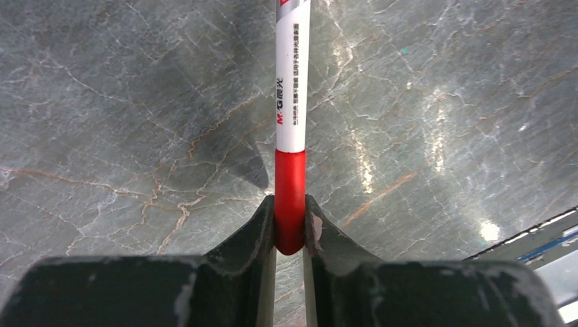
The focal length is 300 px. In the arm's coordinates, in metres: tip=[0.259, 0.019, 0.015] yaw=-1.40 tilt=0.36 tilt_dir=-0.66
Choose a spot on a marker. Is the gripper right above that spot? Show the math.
Marker: at (287, 224)
Where the gripper would land: (284, 188)
Offset right in the image ≈ -0.009 m
Offset up in the image ≈ 0.015 m (as if seen from straight overhead; perspective puts the point's pixel below the landing spot)
Image right, in the arm's axes = (cos(yaw), sin(yaw)) = (cos(-1.40), sin(-1.40)) = (0.170, -0.985)
Image up, in the arm's axes = (-sin(yaw), cos(yaw)) = (0.985, 0.170)
Move = offset right × image right + offset up × image up = -0.009 × (0.170, -0.985) + 0.015 × (0.985, 0.170) = (0.013, 0.011) m
Goal = tip + move = (0.259, 0.019) + (0.013, 0.011) = (0.272, 0.030) m
Length of the move = √(0.013² + 0.011²) = 0.017 m
Lined up (within 0.02 m)? 0.017 < 0.02, so yes
